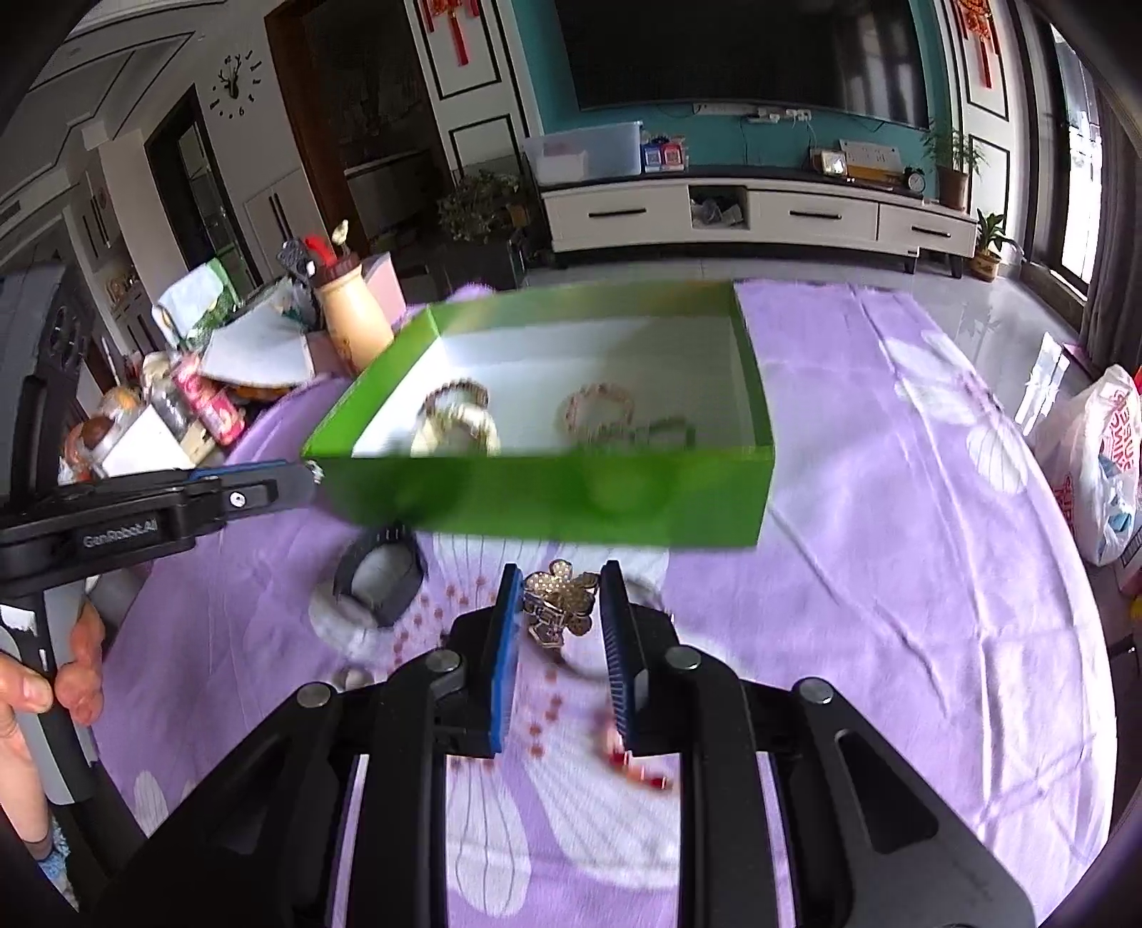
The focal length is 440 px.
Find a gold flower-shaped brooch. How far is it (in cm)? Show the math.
Location: (559, 599)
Edges: (551, 652), (565, 559)
Apparent size = sqrt((565 - 551)^2 + (652 - 559)^2) = 94 px
Real size: about 2.9 cm
Distance = focal length * real size / apparent size = 440 * 2.9 / 94 = 13.6 cm
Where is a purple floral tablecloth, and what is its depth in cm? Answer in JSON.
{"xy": [893, 570], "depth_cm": 18.9}
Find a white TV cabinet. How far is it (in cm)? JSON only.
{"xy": [755, 211], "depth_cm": 144.4}
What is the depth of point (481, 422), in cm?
29.7
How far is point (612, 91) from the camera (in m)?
1.382
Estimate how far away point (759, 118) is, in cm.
133.9
